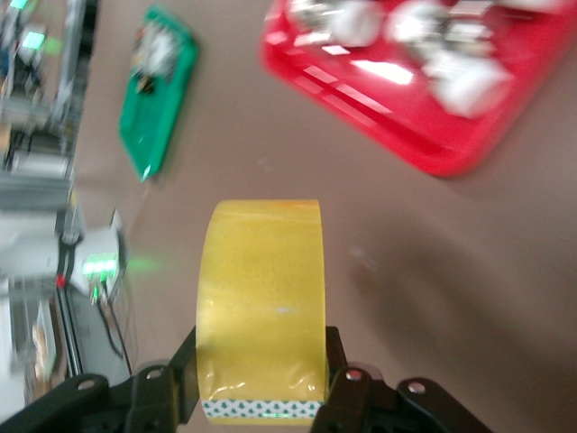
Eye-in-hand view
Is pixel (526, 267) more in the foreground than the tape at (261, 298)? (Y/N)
N.
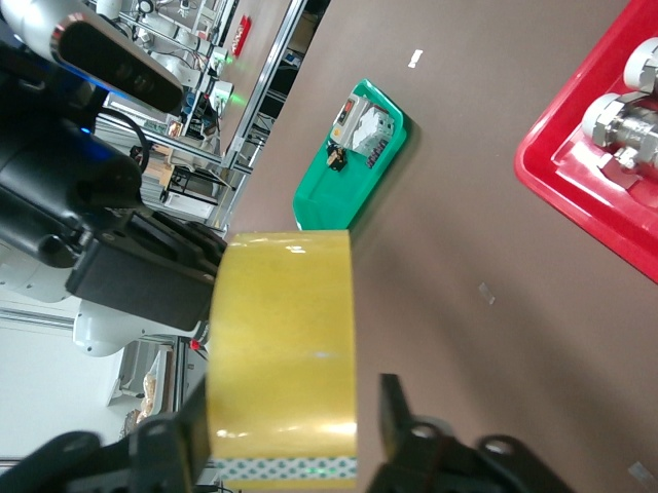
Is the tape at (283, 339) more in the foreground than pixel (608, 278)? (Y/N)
Y.
